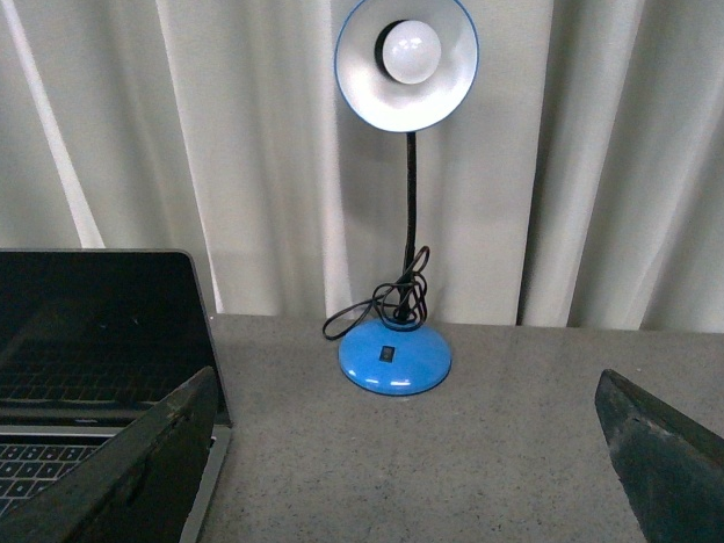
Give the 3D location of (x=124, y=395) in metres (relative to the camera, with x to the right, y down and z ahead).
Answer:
(-0.232, 0.121, 0.447)

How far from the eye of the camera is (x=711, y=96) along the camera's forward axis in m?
0.471

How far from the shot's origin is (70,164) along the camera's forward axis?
539 mm

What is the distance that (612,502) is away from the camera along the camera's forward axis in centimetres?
39.8

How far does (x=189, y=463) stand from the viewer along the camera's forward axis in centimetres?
8.6

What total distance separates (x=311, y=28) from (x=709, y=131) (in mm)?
433

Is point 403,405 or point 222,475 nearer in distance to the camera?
point 222,475

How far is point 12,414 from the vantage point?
46.8 centimetres

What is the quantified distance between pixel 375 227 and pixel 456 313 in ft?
0.542

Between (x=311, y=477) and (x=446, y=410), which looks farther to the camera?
(x=446, y=410)

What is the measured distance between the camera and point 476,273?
0.599 m

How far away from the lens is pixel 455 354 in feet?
1.894

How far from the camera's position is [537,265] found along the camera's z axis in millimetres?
596

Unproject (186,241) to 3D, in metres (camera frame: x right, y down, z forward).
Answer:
(-0.250, -0.042, 0.657)

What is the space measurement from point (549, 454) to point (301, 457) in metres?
0.240

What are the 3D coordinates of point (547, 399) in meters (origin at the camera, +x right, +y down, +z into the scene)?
(0.205, 0.142, 0.509)

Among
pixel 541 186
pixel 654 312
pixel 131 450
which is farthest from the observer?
pixel 654 312

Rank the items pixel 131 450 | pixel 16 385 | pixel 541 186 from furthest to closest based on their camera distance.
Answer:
pixel 541 186 > pixel 16 385 > pixel 131 450

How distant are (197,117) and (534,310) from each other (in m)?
0.487

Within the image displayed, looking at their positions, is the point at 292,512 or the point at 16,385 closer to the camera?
the point at 292,512

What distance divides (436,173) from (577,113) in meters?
0.161

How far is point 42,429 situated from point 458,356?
46.2 cm

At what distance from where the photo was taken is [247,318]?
0.645m
